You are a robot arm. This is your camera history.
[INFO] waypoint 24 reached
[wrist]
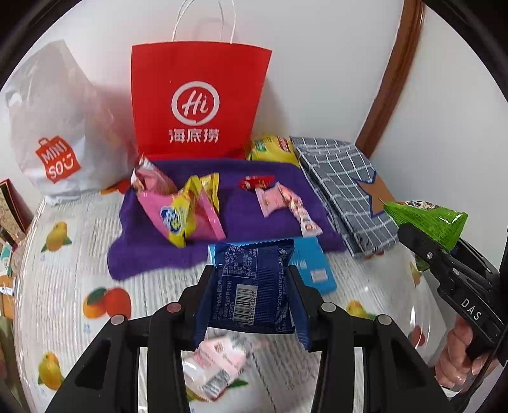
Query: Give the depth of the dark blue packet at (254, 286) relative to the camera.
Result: 4.0 in
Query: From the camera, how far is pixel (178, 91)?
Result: 10.0 in
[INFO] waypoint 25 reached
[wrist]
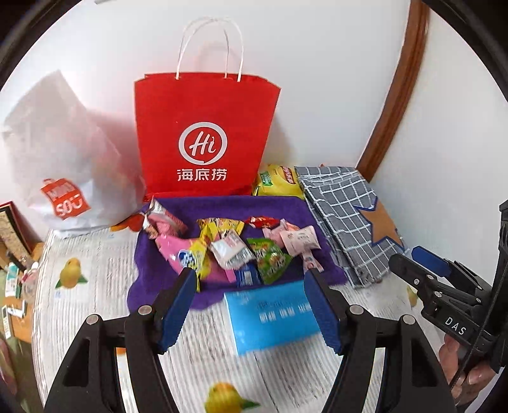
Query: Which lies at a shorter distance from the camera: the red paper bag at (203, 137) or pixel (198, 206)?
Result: the red paper bag at (203, 137)
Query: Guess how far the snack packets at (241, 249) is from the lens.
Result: 12.4 in
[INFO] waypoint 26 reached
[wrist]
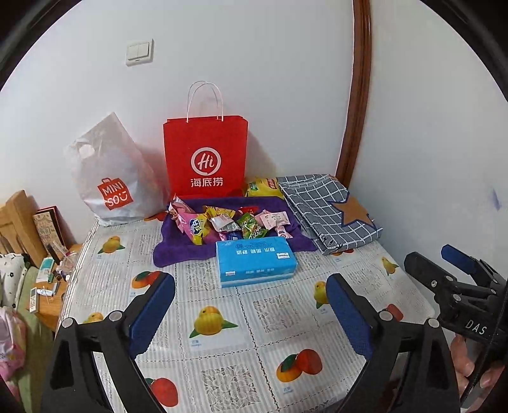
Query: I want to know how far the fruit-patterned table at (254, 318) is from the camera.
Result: 13.0 in
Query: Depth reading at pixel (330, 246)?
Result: 17.8 in
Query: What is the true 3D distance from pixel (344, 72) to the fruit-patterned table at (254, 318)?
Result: 34.4 in
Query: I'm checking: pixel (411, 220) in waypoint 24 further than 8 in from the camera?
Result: no
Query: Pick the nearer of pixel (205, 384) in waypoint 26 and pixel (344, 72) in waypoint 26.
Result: pixel (205, 384) in waypoint 26
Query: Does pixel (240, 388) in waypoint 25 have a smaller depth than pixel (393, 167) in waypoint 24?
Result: yes
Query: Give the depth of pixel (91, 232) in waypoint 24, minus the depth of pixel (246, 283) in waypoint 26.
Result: -5.2 in
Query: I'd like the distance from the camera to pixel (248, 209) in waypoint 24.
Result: 14.0 in
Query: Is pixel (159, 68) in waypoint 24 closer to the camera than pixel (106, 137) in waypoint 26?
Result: yes
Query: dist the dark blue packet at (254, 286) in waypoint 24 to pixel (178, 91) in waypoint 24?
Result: 12.4 in
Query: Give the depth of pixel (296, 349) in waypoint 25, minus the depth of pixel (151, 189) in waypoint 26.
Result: -9.8 in
